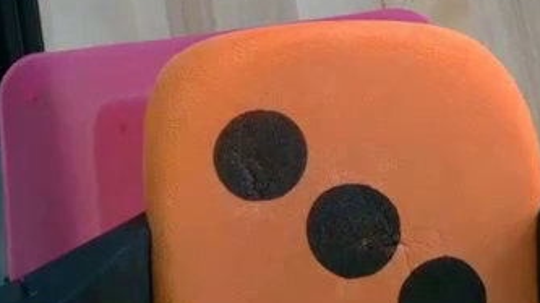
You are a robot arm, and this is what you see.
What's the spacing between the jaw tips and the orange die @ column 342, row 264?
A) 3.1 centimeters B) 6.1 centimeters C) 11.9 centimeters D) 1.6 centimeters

D

